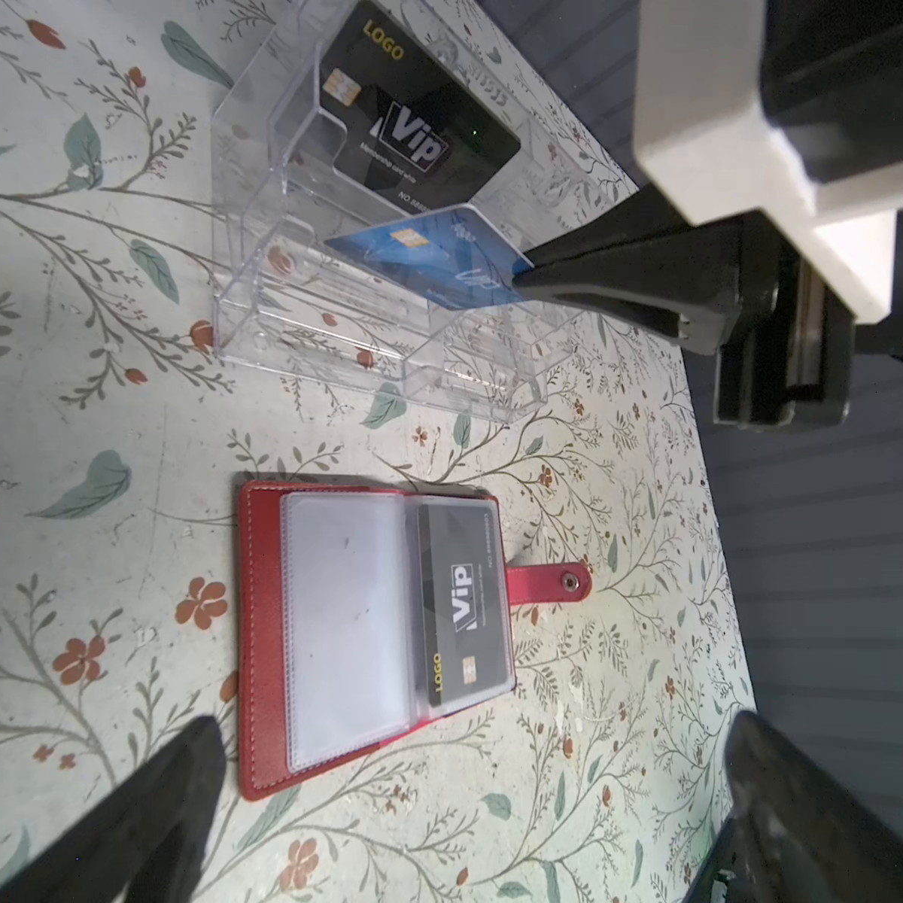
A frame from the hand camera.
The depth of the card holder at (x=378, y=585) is 8.6 inches.
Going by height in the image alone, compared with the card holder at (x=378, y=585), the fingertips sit lower.
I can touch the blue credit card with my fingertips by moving 0.4 inches left, 2.6 inches up and 4.9 inches forward.
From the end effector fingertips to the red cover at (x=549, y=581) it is 8.3 inches.
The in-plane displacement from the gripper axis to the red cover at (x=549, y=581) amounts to 1.8 inches right and 4.4 inches down.
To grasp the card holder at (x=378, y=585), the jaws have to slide left.
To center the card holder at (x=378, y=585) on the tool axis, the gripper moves 1.6 inches left and 2.3 inches down.
